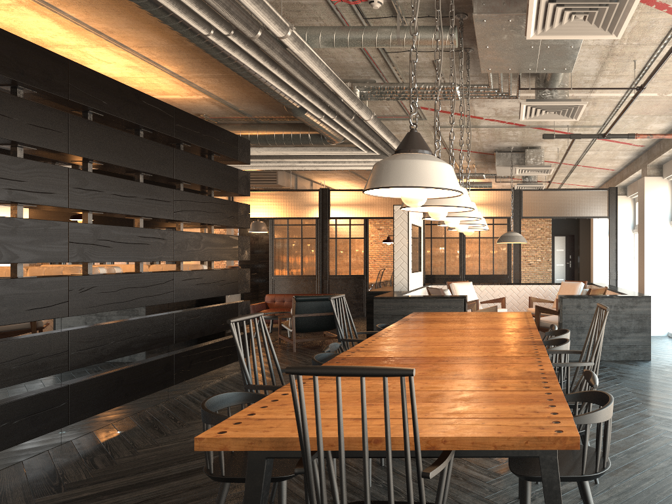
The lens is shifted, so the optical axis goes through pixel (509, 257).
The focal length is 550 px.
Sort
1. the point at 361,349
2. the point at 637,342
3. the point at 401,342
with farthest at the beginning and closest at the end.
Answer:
the point at 637,342 > the point at 401,342 > the point at 361,349

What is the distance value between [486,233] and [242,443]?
10663 mm

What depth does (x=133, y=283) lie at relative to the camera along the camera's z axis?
4.55 m

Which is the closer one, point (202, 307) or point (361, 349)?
point (361, 349)

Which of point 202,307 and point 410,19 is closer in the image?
point 410,19

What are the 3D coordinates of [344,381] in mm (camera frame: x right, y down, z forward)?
(-707, 533, 2346)

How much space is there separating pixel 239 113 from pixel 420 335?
4651 mm

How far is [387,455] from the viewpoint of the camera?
1.49 m

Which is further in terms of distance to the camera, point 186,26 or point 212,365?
point 212,365

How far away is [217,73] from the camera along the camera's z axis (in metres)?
5.24

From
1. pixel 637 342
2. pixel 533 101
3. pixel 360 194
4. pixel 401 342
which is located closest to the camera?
pixel 401 342

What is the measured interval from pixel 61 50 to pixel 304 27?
250 centimetres

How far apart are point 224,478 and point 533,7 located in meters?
2.72

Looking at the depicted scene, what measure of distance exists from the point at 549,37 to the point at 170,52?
3.43 meters

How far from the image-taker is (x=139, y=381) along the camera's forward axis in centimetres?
462

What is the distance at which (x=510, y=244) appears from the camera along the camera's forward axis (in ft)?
40.0

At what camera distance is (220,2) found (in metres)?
2.97

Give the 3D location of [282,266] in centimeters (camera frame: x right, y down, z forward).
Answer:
(-508, 21, 1223)

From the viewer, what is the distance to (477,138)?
812 centimetres

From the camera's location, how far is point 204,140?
5.61 m

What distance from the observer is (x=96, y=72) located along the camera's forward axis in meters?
4.14

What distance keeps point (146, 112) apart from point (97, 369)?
85.5 inches

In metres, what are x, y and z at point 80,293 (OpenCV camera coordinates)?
(-3.13, 0.26, 3.99)
